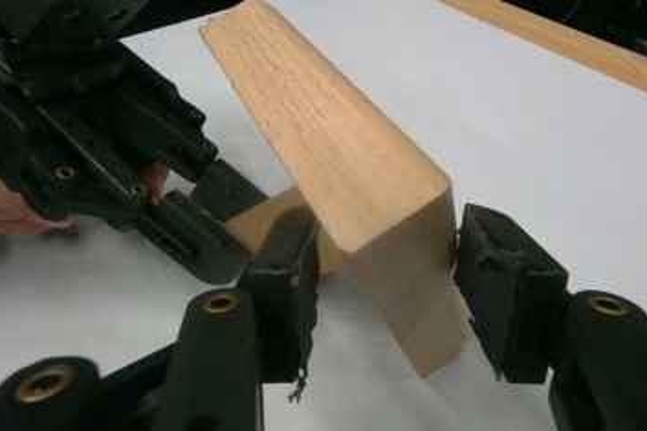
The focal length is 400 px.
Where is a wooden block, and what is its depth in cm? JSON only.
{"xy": [374, 187], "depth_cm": 8.3}
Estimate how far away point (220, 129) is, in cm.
29.9
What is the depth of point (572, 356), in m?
0.065
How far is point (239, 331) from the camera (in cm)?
6.2
